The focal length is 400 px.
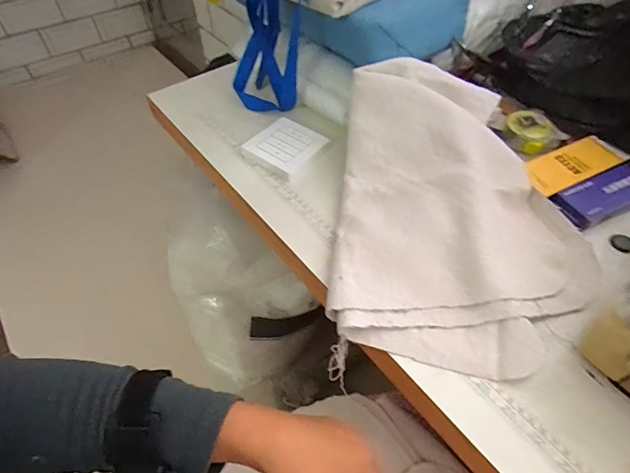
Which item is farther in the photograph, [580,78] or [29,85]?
[29,85]

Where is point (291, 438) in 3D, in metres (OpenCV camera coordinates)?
(-0.017, 0.142, 0.281)

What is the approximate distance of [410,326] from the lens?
36.6 cm

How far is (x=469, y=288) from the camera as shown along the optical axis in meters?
0.375

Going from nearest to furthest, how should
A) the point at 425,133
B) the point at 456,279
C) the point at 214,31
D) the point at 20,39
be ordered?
1. the point at 456,279
2. the point at 425,133
3. the point at 214,31
4. the point at 20,39

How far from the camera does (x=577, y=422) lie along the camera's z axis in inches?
12.55

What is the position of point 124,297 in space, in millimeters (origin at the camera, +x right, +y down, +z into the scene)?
(-914, 291, 1913)

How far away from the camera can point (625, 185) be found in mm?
456

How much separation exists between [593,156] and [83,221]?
5.985ft

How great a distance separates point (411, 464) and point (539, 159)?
0.382 m

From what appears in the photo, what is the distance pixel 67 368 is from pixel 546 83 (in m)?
0.645

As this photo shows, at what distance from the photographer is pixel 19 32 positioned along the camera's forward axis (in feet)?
6.461

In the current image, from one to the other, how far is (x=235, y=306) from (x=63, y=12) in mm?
2101

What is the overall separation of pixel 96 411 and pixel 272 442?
0.403 ft

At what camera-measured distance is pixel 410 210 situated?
16.79 inches

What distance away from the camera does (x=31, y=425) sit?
0.845 feet

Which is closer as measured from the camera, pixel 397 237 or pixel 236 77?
pixel 397 237

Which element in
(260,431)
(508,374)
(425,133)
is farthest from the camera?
(425,133)

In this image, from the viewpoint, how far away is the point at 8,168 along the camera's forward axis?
1.571m

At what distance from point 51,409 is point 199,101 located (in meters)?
0.487

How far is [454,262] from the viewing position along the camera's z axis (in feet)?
1.275

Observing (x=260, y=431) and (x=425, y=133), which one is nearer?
(x=260, y=431)

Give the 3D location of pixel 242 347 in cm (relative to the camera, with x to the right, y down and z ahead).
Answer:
(-16.8, 25.8, 92.3)
